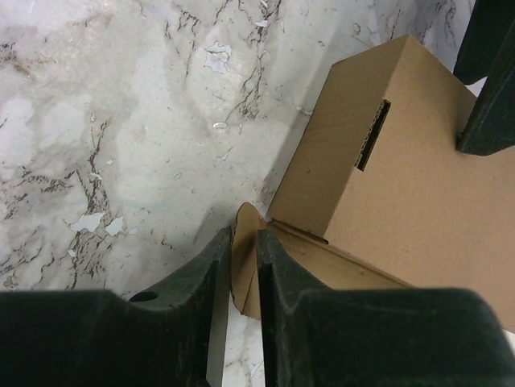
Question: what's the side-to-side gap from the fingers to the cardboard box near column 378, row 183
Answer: Right: 5.6 centimeters.

